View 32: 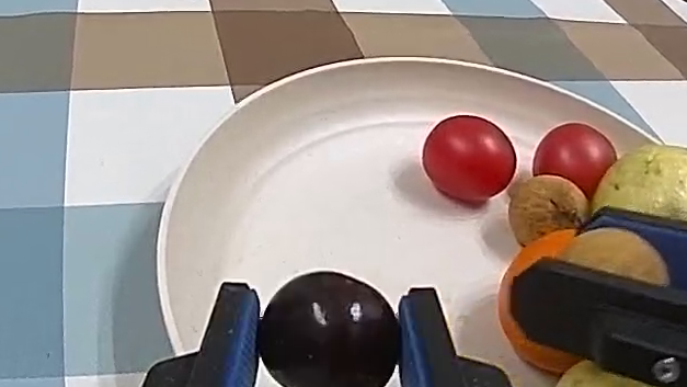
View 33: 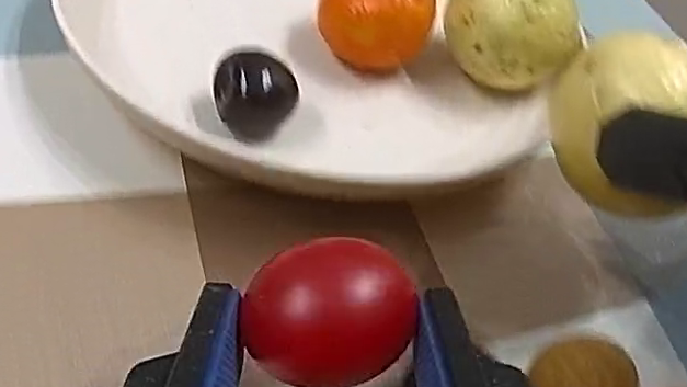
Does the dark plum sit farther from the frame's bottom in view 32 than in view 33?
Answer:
no
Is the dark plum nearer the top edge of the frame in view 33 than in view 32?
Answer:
yes
